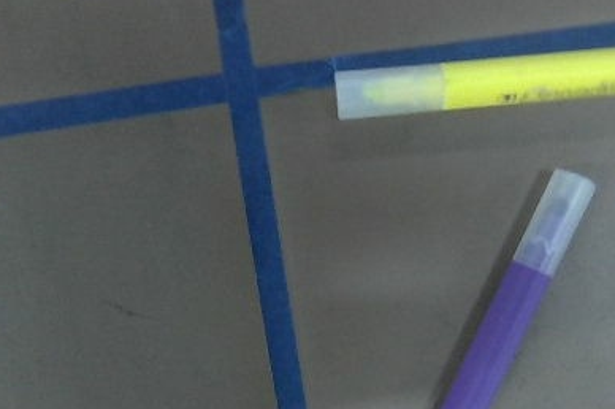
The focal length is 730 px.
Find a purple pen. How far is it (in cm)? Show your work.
Position in the image: (565, 198)
Edges: (475, 336), (515, 355)
Size in the image = √((515 - 475)² + (355 - 336)²) = 44 px
Physical size ≈ 1.4 cm
Depth = focal length × physical size / size in the image = 730 × 1.4 / 44 = 23.2 cm
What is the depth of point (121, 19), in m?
0.214
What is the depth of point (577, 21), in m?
0.223
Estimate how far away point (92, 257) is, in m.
0.226
